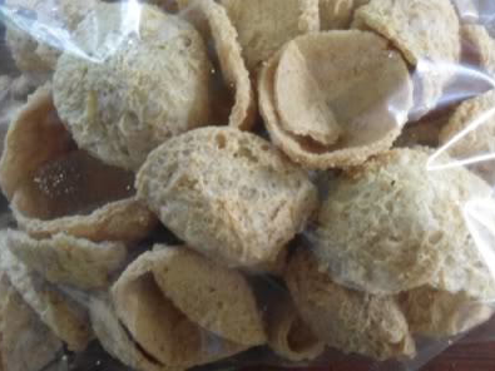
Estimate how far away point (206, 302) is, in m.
0.354
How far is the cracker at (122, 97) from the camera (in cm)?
36.8
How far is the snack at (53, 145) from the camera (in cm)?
37.5
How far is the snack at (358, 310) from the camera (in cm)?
37.4
